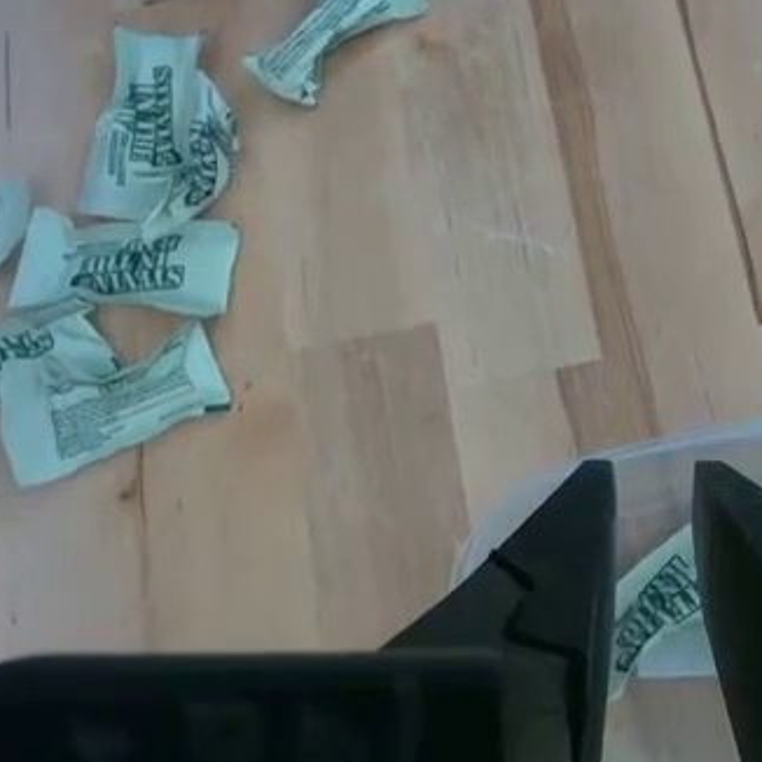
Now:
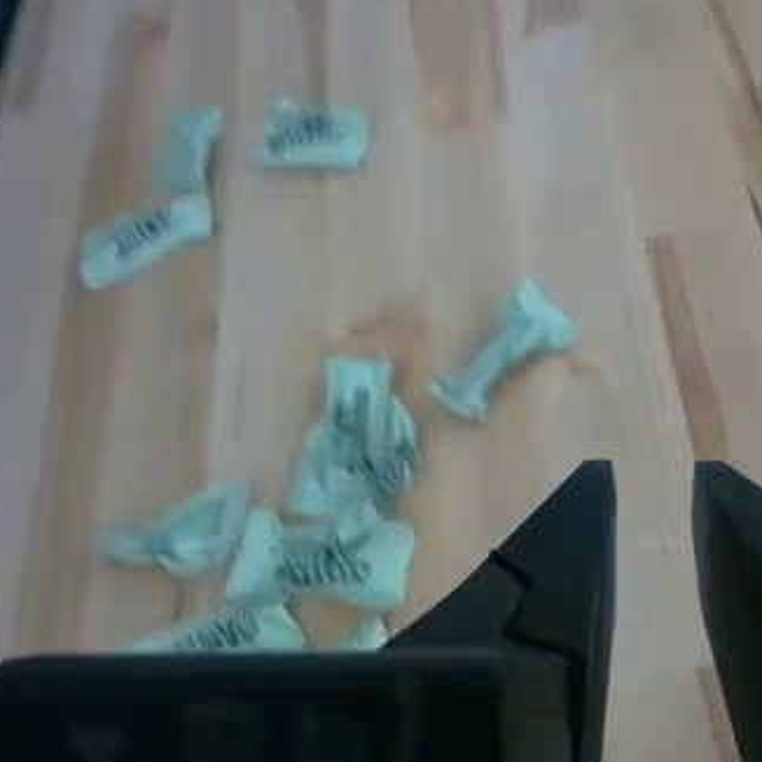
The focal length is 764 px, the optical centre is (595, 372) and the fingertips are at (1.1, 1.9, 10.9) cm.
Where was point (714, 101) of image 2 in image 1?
out of view
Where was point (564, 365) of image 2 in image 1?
[409, 39]
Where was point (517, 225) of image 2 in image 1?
out of view
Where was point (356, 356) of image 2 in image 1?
[153, 29]
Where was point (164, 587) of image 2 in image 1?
out of view
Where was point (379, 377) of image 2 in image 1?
[184, 54]
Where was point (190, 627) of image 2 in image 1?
out of view
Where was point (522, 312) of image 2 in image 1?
out of view
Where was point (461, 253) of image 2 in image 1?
out of view
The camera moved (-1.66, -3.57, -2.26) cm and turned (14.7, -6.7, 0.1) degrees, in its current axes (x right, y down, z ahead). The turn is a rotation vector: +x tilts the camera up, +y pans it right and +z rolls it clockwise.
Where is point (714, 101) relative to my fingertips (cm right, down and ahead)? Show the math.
Match in image 1: out of view, so can't triangulate
Estimated depth ≈ 31.8 cm
Right of the camera = (x − centre x) × depth / focal length = (714 − 595) × 31.8 / 764 = 5.0 cm
Down from the camera = (y − centre y) × depth / focal length = (101 − 372) × 31.8 / 764 = -11.3 cm
Offset = (right, down, depth) − fingertips = (5.0, -11.3, 31.8) − (1.1, 1.9, 10.9) = (3.9, -13.2, 20.9) cm
Would closing now pinch that exact spot? no
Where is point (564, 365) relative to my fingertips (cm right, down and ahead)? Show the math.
Match in image 1: (409, 39)
Lens distortion: small
With the camera's turn undone = (409, 39) rotated by (-14.7, 6.7, -0.1) degrees = (511, 258)
Shift in y = 258 − 365 = -107 px
Pixels from centre = 258 − 372 = -114 px
Depth = (focal length × move down − pixels from centre × move ahead) / shift = (764 × (-3.57) − (-114) × (-2.26)) / (-107) = (-2727.48 − 257.64) / (-107) = -2985.12 / (-107) = 27.9 cm
Right of the camera = (x − centre x) × depth / focal length = (564 − 595) × 27.9 / 764 = -1.1 cm
Down from the camera = (y − centre y) × depth / focal length = (365 − 372) × 27.9 / 764 = -0.3 cm
Offset = (right, down, depth) − fingertips = (-1.1, -0.3, 27.9) − (1.1, 1.9, 10.9) = (-2.2, -2.2, 17.0) cm
Would closing now pinch that exact spot? no
